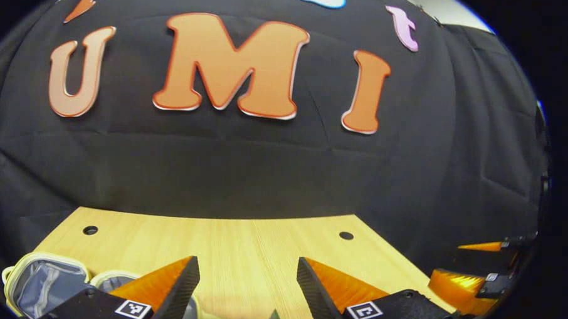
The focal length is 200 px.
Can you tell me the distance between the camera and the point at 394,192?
838 millimetres

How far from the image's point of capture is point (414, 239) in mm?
959

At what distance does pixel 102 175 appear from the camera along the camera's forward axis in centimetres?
46.0

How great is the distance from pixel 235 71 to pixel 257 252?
0.57 m

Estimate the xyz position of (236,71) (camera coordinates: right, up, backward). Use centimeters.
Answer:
(-11.3, 26.0, -46.0)

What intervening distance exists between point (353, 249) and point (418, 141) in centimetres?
59.2

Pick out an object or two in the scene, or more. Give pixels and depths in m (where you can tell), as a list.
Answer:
- small yellow-green suitcase (37, 284)
- wooden table (238, 240): 0.561 m

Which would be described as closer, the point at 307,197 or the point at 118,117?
the point at 118,117

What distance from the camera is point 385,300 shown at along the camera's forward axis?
65 millimetres

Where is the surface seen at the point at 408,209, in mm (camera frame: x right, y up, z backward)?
(680, -279, -896)

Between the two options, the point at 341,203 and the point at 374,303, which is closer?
the point at 374,303

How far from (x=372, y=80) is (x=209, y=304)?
834mm

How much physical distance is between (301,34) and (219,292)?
765 mm

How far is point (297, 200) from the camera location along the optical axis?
2.333 ft

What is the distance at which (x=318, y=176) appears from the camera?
27.15 inches

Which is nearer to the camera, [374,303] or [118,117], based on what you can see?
[374,303]

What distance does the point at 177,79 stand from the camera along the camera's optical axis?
422 millimetres

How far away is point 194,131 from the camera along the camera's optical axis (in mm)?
501
